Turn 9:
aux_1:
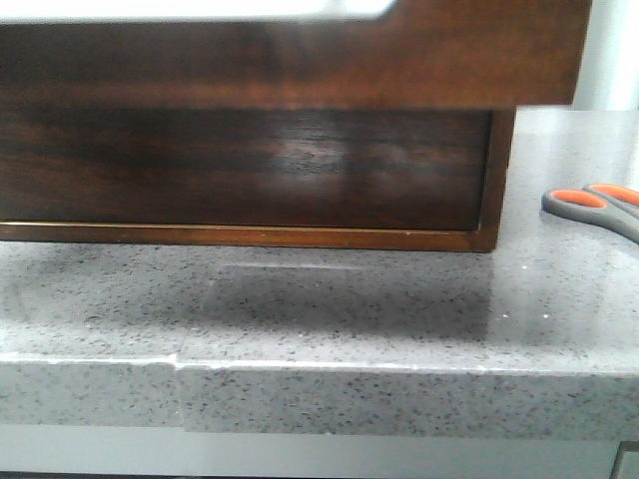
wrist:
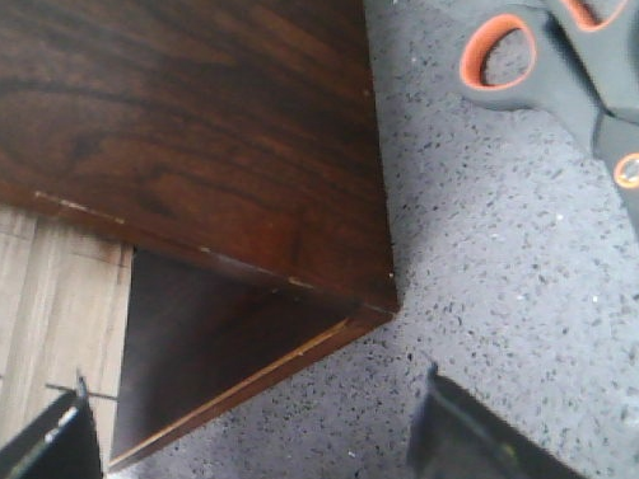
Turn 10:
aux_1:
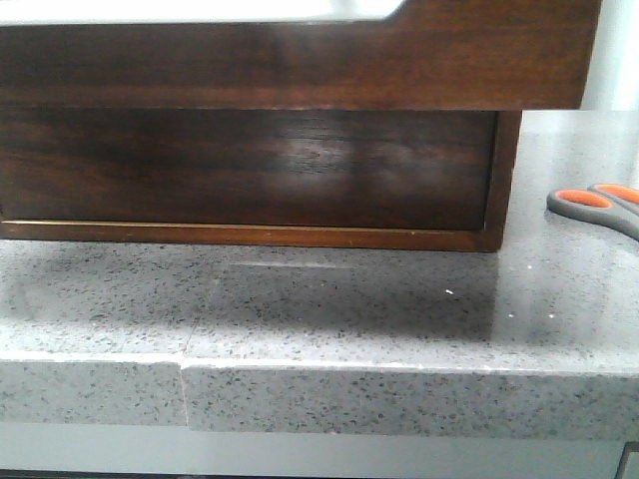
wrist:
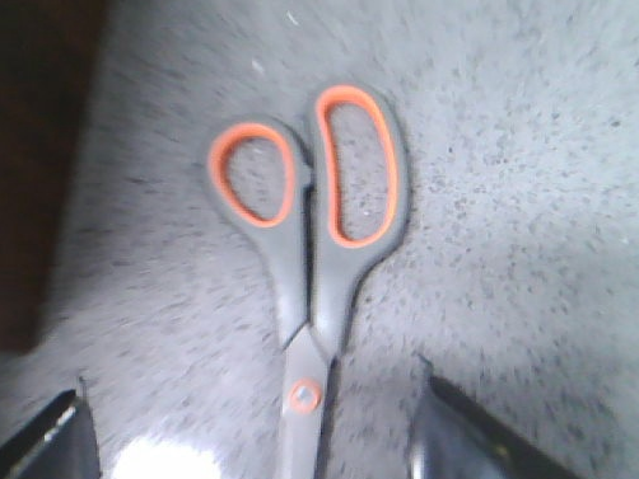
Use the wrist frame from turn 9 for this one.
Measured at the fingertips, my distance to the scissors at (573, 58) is 17.9 centimeters.
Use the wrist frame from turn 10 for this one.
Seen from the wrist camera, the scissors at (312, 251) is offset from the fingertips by 2.6 centimeters to the right.
